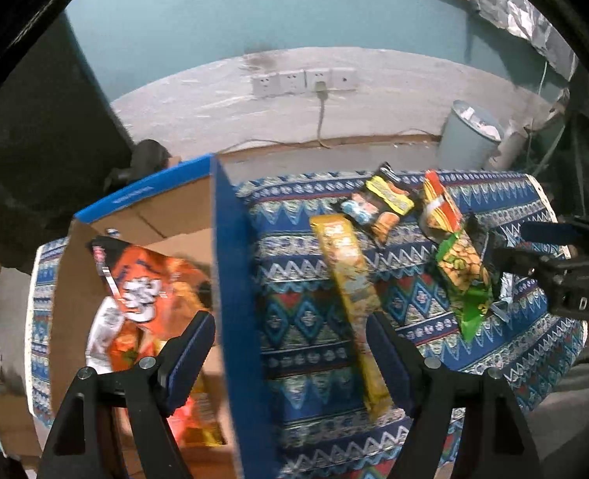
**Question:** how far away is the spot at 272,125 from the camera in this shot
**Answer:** 80.9 cm.

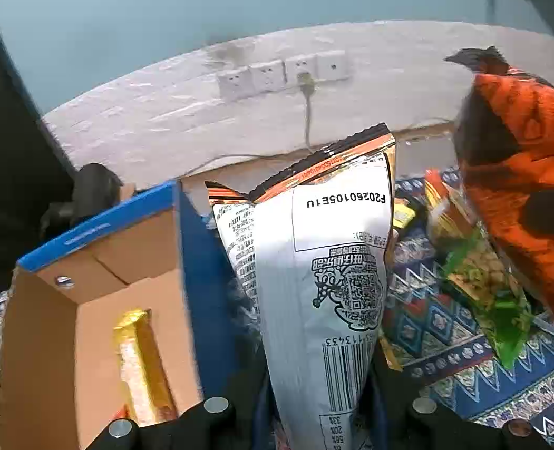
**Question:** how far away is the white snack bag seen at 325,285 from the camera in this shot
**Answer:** 8.9 cm.

